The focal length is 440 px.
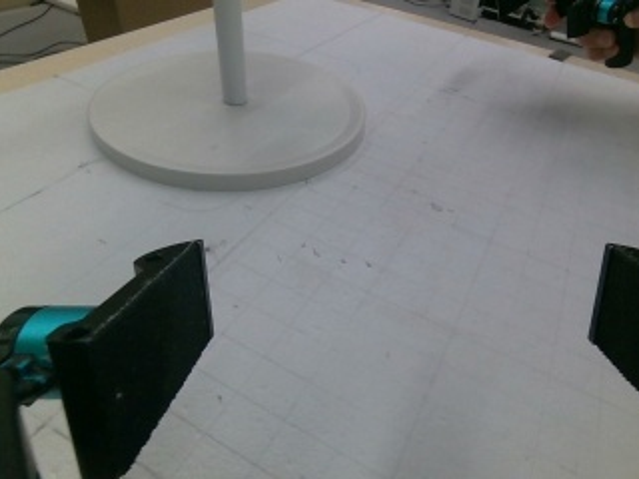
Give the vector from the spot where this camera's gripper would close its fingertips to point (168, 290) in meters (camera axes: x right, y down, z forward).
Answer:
(-0.046, 0.001, -0.034)

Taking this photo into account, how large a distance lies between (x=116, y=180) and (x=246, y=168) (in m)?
0.08

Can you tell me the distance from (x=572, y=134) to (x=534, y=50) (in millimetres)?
281

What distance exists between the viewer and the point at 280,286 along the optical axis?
0.751 ft

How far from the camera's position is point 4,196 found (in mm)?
269

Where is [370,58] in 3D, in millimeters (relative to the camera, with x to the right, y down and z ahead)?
(57, -199, 473)

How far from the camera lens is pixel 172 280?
0.08m

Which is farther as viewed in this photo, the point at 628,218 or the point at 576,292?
the point at 628,218

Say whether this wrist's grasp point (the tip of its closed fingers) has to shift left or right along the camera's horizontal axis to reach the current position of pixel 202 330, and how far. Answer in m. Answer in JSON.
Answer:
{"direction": "left", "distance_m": 0.042}

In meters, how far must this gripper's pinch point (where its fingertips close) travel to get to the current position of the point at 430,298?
0.12

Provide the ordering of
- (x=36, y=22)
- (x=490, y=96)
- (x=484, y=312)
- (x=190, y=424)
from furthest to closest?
1. (x=36, y=22)
2. (x=490, y=96)
3. (x=484, y=312)
4. (x=190, y=424)

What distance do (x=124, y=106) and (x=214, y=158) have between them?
98 millimetres

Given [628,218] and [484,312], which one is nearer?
[484,312]

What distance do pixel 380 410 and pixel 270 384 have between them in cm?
4.8

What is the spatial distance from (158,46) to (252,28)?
11.6 cm

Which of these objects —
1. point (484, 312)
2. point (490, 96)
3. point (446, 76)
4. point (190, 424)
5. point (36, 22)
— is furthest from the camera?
point (36, 22)

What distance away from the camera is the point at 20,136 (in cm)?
31.7

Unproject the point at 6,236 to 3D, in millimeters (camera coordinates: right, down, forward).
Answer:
(-166, -2, 246)

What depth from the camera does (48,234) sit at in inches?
9.77

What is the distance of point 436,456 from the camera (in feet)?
0.55

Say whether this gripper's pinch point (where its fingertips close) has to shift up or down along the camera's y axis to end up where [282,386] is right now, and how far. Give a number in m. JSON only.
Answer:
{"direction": "down", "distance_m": 0.055}

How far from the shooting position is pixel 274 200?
0.28 meters

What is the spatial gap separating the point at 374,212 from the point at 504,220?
88mm

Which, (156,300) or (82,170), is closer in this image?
(156,300)

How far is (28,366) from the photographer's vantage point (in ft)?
0.22

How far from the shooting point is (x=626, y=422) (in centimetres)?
17.9

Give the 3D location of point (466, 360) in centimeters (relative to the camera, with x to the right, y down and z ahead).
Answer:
(7.0, 5.7, 20.0)
